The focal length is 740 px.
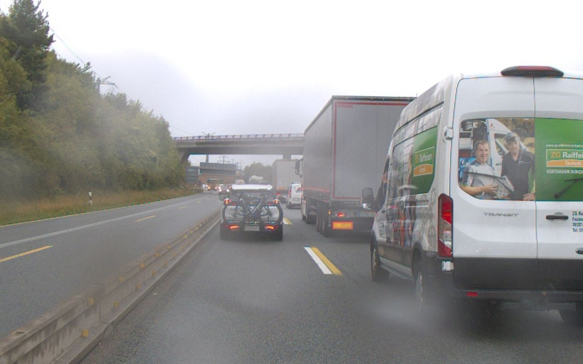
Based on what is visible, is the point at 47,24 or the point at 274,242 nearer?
the point at 274,242

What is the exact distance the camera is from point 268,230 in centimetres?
2003

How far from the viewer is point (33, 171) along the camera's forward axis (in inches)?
1555

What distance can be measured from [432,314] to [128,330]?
3.20 m

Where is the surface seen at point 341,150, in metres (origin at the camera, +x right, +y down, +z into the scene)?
(1.38, -0.84, 20.65)

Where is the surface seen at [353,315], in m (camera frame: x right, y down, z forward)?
(0.75, 1.55, 9.03)

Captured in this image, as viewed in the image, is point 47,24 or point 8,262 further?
point 47,24

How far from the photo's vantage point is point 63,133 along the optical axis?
5260 centimetres

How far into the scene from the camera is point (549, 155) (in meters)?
7.63

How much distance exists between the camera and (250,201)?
65.7ft

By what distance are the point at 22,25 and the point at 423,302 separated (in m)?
49.9

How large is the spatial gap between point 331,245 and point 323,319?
11.8 m

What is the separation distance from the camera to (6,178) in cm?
3400

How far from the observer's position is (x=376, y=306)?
9736mm

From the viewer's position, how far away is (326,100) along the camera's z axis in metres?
20.6

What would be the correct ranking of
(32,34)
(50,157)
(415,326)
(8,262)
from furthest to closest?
(32,34)
(50,157)
(8,262)
(415,326)

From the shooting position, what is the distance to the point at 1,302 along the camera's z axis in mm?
9347

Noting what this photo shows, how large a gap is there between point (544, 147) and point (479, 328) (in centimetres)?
189

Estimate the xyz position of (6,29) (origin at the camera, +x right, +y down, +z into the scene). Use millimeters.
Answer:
(-19849, -10138, 51124)

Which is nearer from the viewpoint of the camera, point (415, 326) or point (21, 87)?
point (415, 326)

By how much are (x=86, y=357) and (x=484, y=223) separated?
4.06 m

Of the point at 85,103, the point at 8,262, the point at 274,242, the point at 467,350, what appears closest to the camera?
the point at 467,350

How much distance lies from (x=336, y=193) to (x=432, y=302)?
42.7ft
